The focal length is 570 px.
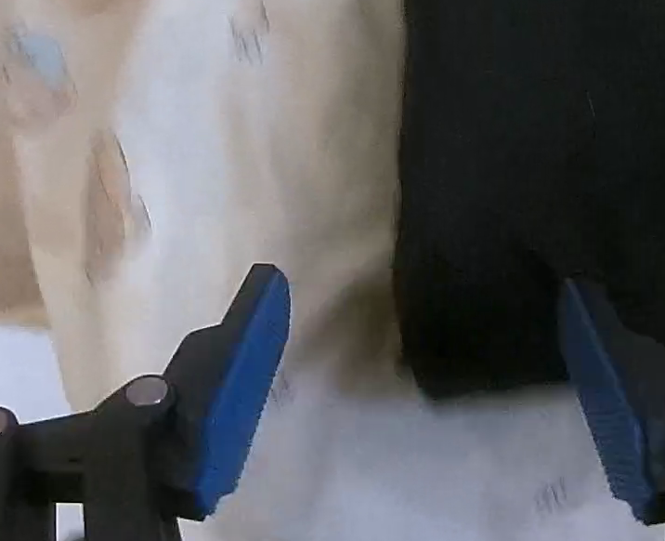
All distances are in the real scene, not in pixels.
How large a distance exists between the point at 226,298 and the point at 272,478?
0.201 feet

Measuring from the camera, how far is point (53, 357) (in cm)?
53.3

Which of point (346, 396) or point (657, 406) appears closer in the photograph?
point (657, 406)

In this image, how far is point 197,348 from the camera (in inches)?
3.63

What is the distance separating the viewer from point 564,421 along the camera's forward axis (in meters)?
0.208

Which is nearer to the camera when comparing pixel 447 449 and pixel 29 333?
pixel 447 449

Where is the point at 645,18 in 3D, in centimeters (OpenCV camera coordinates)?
(10.1, -7.9, 15.2)

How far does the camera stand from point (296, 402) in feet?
0.601

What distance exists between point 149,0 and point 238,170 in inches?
3.08

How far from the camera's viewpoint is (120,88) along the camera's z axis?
19.6 cm

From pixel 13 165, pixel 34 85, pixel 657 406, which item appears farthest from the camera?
pixel 13 165

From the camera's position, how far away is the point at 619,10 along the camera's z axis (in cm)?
15.2

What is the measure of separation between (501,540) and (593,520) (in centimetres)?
4.2

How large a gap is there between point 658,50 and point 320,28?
0.122m

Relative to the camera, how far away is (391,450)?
19.5 cm

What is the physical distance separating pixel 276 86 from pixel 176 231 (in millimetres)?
62

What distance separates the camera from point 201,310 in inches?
7.41

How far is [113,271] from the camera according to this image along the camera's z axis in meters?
0.194

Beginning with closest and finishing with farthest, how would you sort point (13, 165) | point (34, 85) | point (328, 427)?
point (328, 427)
point (34, 85)
point (13, 165)

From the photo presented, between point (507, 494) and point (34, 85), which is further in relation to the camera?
point (34, 85)

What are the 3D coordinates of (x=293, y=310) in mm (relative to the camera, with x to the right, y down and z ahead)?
(-13, 13, 186)

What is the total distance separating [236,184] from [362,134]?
4.8cm

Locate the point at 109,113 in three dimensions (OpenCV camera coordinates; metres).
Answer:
(-0.085, -0.054, 0.198)
